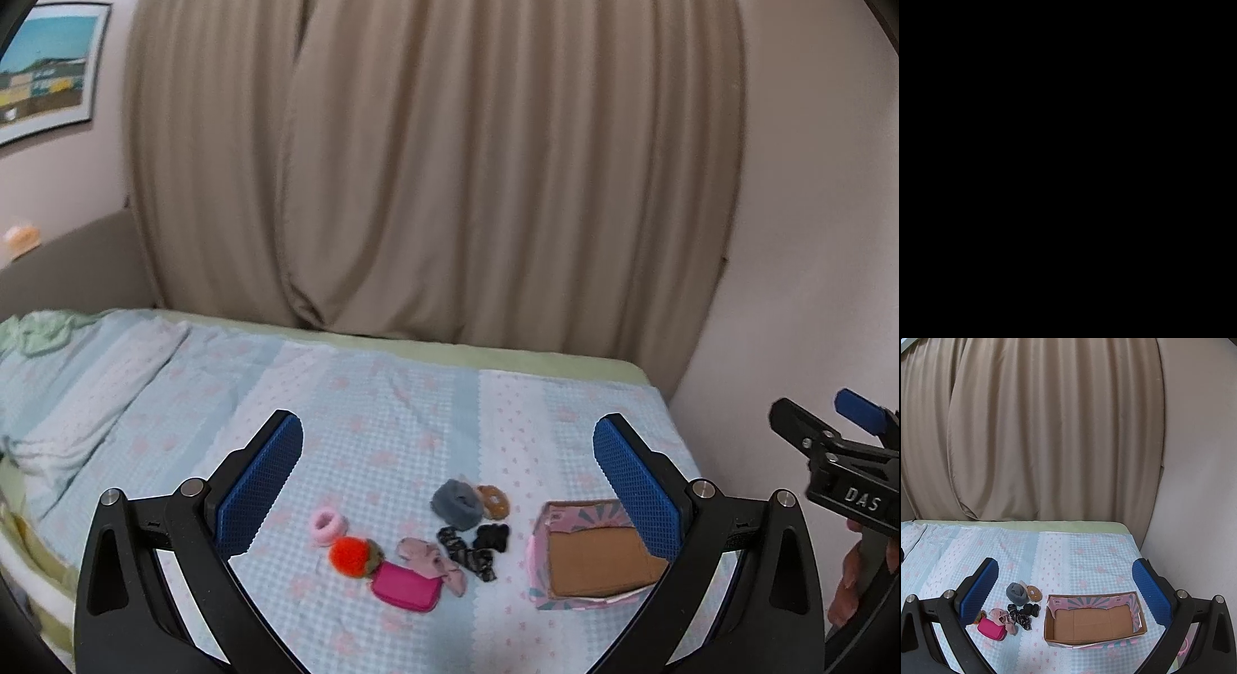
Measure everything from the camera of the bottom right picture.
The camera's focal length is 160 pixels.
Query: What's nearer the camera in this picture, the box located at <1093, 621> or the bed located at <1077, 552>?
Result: the box
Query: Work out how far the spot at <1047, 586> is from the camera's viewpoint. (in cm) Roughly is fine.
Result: 58 centimetres
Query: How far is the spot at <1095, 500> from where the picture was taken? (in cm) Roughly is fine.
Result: 98 centimetres
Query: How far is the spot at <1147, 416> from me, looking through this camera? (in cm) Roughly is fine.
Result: 70 centimetres
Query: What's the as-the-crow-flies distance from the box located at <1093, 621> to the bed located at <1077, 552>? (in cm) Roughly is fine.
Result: 37 centimetres
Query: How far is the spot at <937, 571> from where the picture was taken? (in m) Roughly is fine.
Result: 0.55 metres
